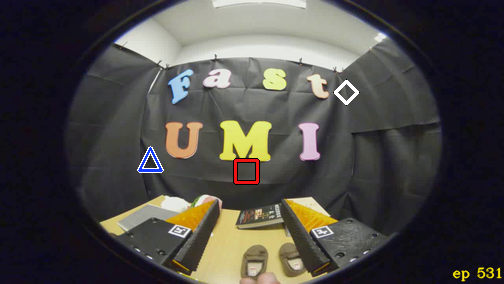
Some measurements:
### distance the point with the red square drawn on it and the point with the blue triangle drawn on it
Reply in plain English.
I'd say 84.8 centimetres.

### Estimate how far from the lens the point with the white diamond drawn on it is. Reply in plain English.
I'd say 86.2 centimetres.

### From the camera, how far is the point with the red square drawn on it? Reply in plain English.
That's 85.2 centimetres.

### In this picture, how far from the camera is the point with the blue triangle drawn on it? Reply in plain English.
About 80.3 centimetres.

